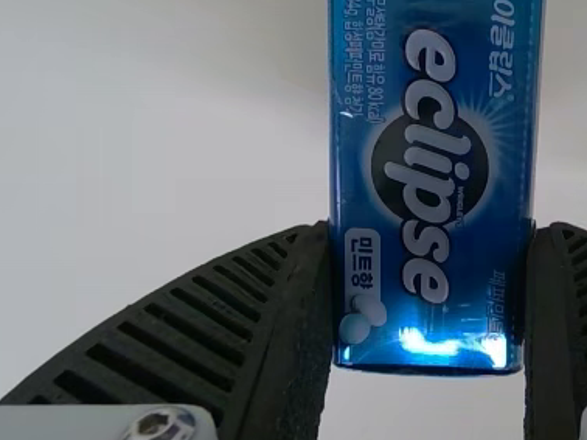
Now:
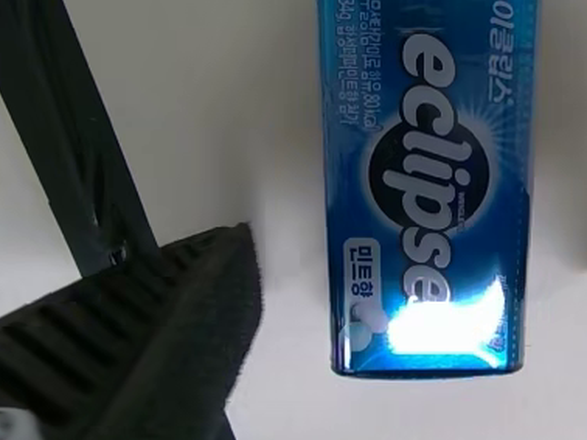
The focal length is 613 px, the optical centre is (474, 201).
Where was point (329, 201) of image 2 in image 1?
moved
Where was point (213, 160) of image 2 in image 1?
out of view
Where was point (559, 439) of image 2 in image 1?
out of view
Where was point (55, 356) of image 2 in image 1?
on the gripper
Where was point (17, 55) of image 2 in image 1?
out of view
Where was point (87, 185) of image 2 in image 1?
out of view
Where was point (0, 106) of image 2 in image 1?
out of view
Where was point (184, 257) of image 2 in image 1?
on the gripper
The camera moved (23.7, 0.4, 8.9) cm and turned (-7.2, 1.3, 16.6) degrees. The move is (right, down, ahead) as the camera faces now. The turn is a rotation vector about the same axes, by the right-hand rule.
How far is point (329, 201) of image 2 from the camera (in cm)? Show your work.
Match in image 1: it moved, so can't triangulate
Estimated depth ≈ 11.0 cm
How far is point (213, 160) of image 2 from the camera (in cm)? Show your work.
Match in image 1: out of view, so can't triangulate
Estimated depth ≈ 12.8 cm
